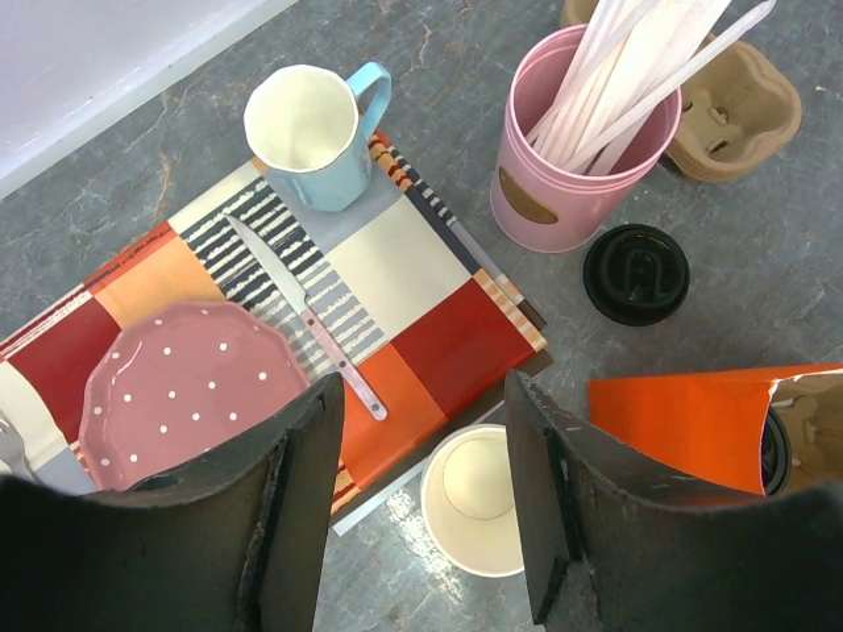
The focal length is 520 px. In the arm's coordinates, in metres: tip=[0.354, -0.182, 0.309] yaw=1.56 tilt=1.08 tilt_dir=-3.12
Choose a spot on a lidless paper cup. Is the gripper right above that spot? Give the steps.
Lidless paper cup: pixel (490, 500)
Spot straight below the gripper: (450, 408)
Gap right in the image ≈ 0.030 m
Gap up in the image ≈ -0.071 m
Image right, in the arm's axes = (cos(yaw), sin(yaw)) = (cos(1.56), sin(1.56)) = (0.011, 1.000)
Image up, in the arm's axes = (-sin(yaw), cos(yaw)) = (-1.000, 0.011)
Move = gap right · image right + gap up · image up = 0.030 · (0.011, 1.000) + (-0.071) · (-1.000, 0.011) = (0.071, 0.029) m
Target = tip + move = (0.354, -0.182) + (0.071, 0.029) = (0.425, -0.153) m
Distance to move = √(0.071² + 0.029²) = 0.077 m
Lined up (within 0.02 m)? 0.077 ≥ 0.02, so no
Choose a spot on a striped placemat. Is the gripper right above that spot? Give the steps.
Striped placemat: pixel (435, 316)
Spot straight below the gripper: (450, 408)
Gap right in the image ≈ -0.013 m
Gap up in the image ≈ 0.079 m
Image right, in the arm's axes = (cos(yaw), sin(yaw)) = (cos(1.56), sin(1.56)) = (0.011, 1.000)
Image up, in the arm's axes = (-sin(yaw), cos(yaw)) = (-1.000, 0.011)
Move = gap right · image right + gap up · image up = -0.013 · (0.011, 1.000) + 0.079 · (-1.000, 0.011) = (-0.079, -0.012) m
Target = tip + move = (0.354, -0.182) + (-0.079, -0.012) = (0.275, -0.194) m
Distance to move = √((-0.079)² + (-0.012)²) = 0.080 m
Lined up (within 0.02 m)? 0.080 ≥ 0.02, so no
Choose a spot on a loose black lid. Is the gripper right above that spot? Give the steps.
Loose black lid: pixel (636, 271)
Spot straight below the gripper: (450, 408)
Gap right in the image ≈ 0.158 m
Gap up in the image ≈ 0.113 m
Image right, in the arm's axes = (cos(yaw), sin(yaw)) = (cos(1.56), sin(1.56)) = (0.011, 1.000)
Image up, in the arm's axes = (-sin(yaw), cos(yaw)) = (-1.000, 0.011)
Move = gap right · image right + gap up · image up = 0.158 · (0.011, 1.000) + 0.113 · (-1.000, 0.011) = (-0.111, 0.159) m
Target = tip + move = (0.354, -0.182) + (-0.111, 0.159) = (0.243, -0.023) m
Distance to move = √((-0.111)² + 0.159²) = 0.194 m
Lined up (within 0.02 m)? 0.194 ≥ 0.02, so no
